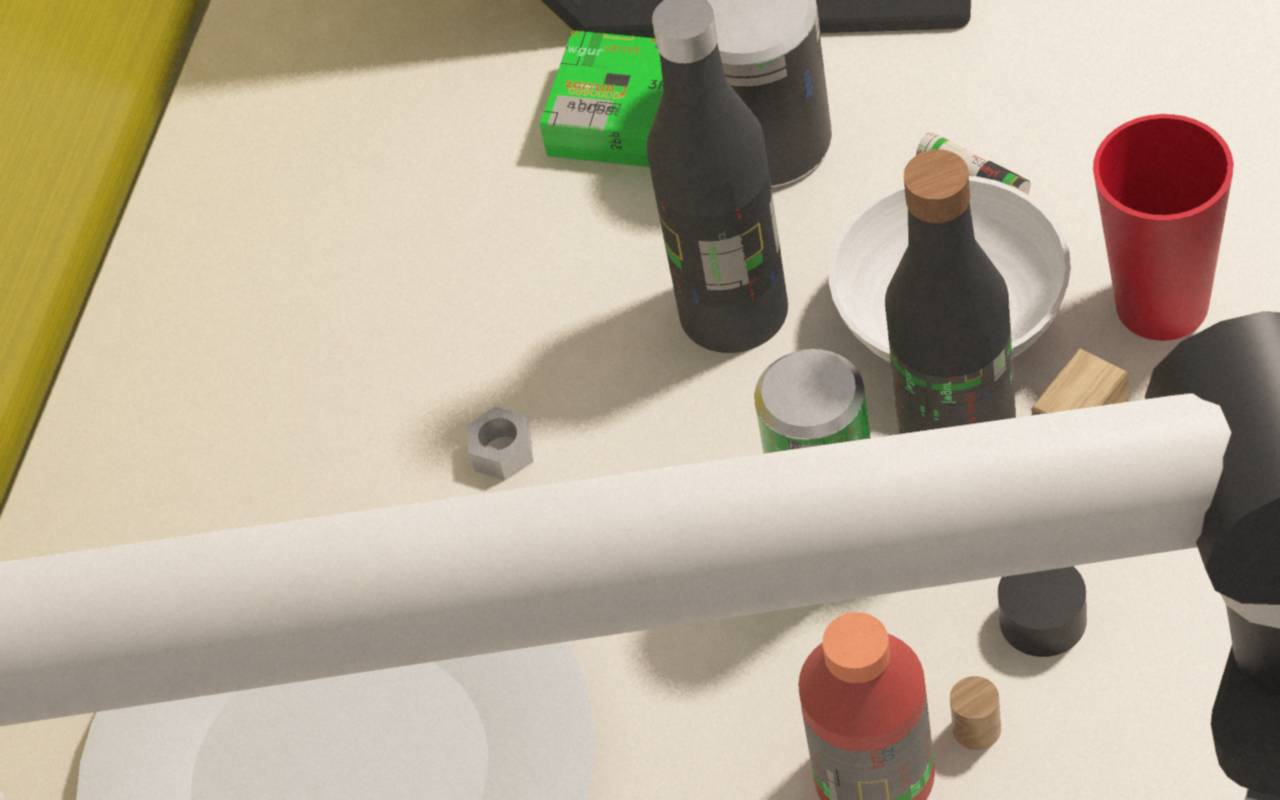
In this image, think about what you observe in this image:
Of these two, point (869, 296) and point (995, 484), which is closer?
point (995, 484)

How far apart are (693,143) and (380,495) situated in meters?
0.261

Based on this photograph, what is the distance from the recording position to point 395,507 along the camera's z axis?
1090 millimetres

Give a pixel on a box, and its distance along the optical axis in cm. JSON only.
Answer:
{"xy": [603, 99], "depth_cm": 176.4}

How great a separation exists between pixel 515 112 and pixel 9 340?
321 millimetres

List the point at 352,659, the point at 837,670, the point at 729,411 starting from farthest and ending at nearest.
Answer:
the point at 729,411
the point at 837,670
the point at 352,659

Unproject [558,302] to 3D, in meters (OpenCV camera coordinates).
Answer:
(-0.045, -0.054, 1.719)

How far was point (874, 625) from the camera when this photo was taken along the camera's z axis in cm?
142.4

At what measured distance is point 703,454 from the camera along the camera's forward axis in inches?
64.77

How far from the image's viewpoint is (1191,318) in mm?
1638

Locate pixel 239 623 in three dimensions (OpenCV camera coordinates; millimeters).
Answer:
(-136, 76, 1060)

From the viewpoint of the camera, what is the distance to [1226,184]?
156.2cm

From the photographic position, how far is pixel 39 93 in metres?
1.700

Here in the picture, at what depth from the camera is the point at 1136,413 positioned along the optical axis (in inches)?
44.16

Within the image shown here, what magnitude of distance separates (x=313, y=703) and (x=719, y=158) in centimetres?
34.2

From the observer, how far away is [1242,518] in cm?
109.8

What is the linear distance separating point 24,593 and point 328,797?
0.511 meters

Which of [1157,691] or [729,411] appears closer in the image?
[1157,691]
